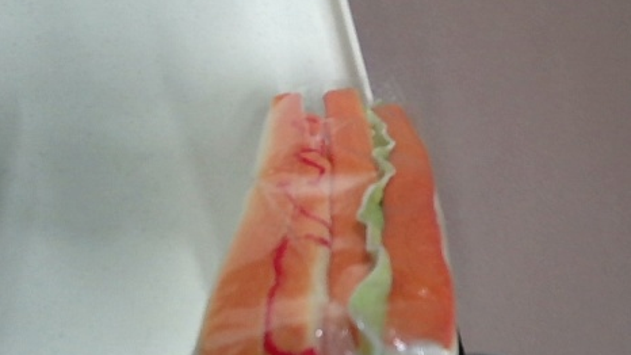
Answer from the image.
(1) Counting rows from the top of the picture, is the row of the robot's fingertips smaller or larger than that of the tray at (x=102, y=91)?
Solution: larger
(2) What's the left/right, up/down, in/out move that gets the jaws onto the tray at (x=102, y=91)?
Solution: left: 10.3 cm, up: 6.8 cm, forward: 5.5 cm
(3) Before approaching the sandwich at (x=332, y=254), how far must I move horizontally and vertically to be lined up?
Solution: left: 0.3 cm, up: 3.5 cm
